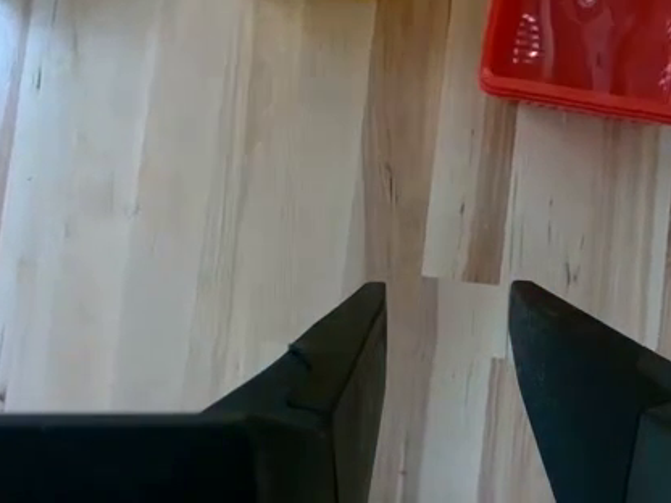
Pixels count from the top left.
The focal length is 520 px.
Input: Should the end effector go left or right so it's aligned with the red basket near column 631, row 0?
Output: Going by the photo, right.
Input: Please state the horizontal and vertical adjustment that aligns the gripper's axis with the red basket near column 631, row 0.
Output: Go 0.116 m right and 0.071 m up.
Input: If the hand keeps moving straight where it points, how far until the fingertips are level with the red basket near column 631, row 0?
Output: Around 0.222 m forward.
